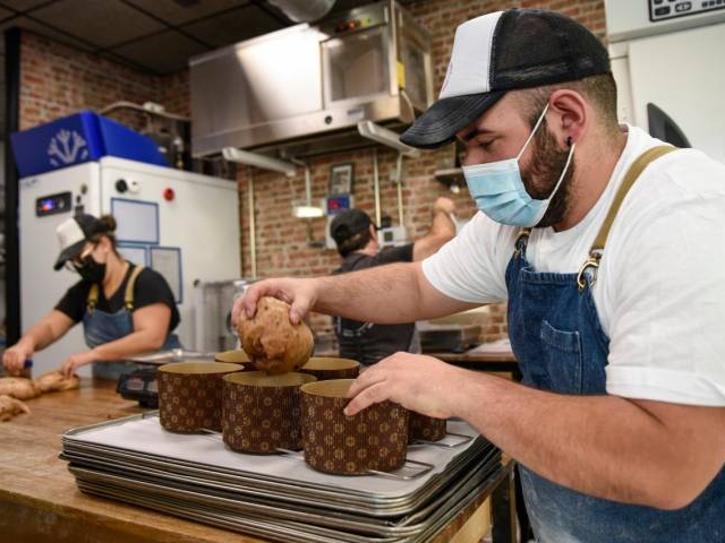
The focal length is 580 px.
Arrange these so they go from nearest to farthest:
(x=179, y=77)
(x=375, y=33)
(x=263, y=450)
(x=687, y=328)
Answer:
(x=687, y=328)
(x=263, y=450)
(x=375, y=33)
(x=179, y=77)

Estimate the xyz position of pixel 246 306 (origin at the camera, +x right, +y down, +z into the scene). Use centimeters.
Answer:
(-25, 7, 123)

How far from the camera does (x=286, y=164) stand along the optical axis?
513cm

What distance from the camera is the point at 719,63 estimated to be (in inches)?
91.5

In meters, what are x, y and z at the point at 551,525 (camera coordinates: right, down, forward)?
(0.36, 0.48, 1.09)

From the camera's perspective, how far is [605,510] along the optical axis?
0.97 meters

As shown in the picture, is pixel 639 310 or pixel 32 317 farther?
pixel 32 317

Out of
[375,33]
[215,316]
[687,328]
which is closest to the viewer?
[687,328]

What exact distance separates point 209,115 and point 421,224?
2035 millimetres

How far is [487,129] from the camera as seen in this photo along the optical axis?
3.44 ft

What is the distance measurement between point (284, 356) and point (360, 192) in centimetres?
390

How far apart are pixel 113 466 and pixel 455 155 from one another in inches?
151

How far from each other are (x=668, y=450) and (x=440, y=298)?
780 mm

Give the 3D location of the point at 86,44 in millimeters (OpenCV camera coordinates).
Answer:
(-2514, -2071, 5272)

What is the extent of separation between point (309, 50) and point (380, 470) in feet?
13.4

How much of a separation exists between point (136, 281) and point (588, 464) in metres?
2.72

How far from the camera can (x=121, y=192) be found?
4.33m

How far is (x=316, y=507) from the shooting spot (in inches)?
32.0

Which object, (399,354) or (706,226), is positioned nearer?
(706,226)

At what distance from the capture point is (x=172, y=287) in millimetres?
4765

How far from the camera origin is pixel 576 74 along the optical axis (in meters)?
1.00

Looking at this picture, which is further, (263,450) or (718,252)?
(263,450)

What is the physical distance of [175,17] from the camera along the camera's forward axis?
4.79 metres
